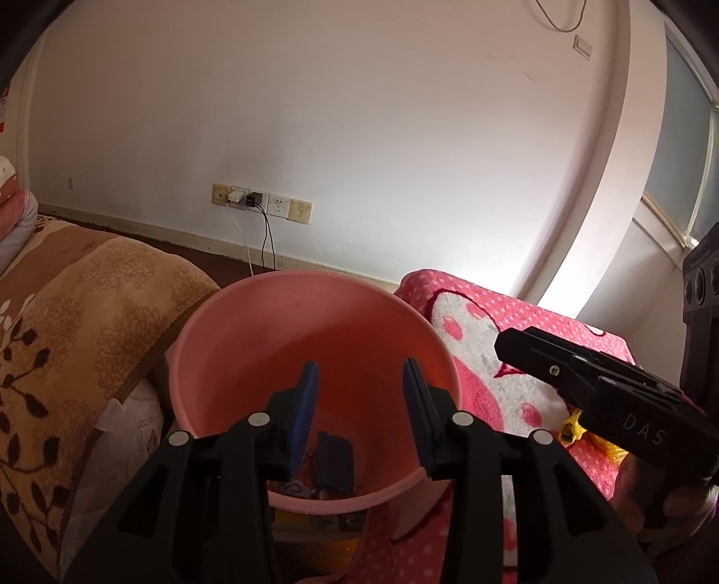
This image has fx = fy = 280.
**Question:** How far does the point at (498, 450) lie from the point of view of this shot? No need to be exact.
**Answer:** around 6 cm

**Question:** Would you say the point at (497, 172) or the point at (493, 333) is farther from the camera?
**Answer:** the point at (497, 172)

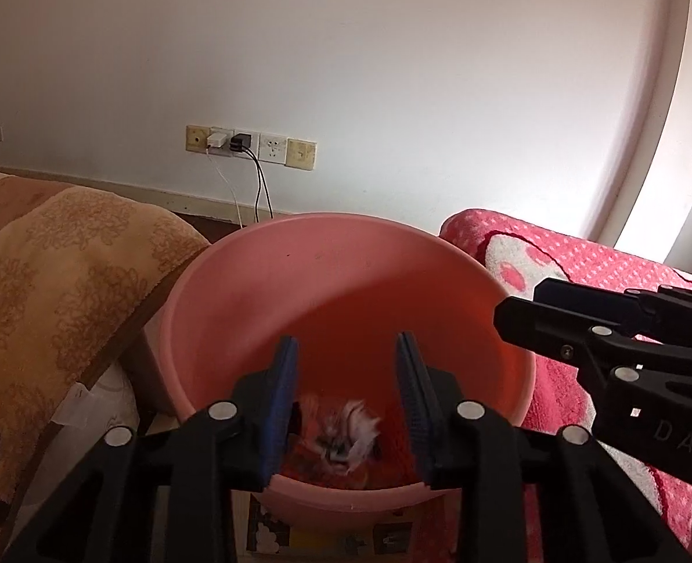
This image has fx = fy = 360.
**Question:** How far does the point at (121, 135) lie from the point of view of this shot? No need to be exact.
**Answer:** around 101 cm

**Question:** Would you say the point at (189, 314) or the point at (201, 218) is farther from the camera?
**Answer:** the point at (201, 218)

